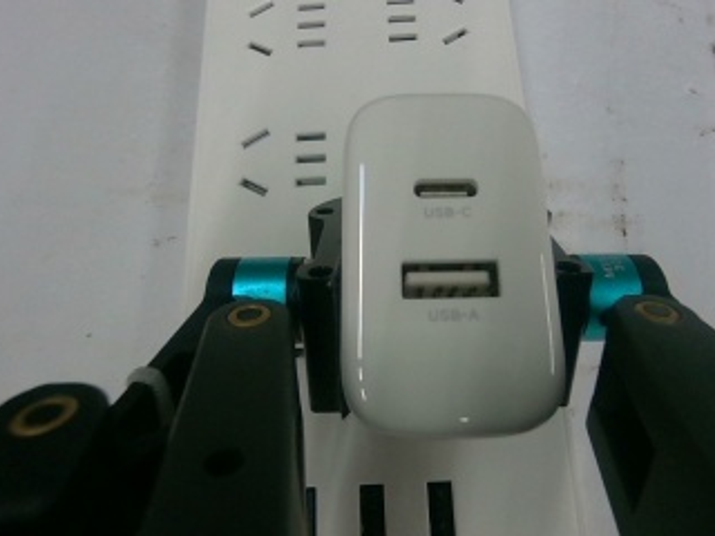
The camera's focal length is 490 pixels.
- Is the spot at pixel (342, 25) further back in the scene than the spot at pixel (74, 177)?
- no
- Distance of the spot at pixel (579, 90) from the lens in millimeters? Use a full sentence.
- The z-distance from the camera to the spot at pixel (579, 90) is 156mm.
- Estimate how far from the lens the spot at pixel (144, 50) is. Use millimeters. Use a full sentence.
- The camera sees the spot at pixel (144, 50) at a depth of 175mm.
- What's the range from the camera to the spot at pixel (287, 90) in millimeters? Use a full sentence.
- As far as I can tell, the spot at pixel (287, 90) is 130mm from the camera.
